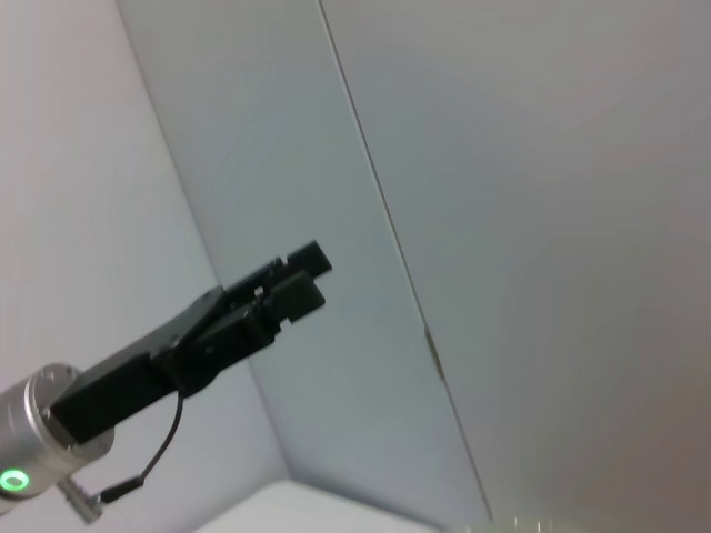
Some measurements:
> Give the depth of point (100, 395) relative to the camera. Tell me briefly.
Roughly 13.4 inches from the viewpoint.
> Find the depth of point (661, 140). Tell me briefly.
14.1 inches.
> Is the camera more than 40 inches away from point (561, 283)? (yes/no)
No.
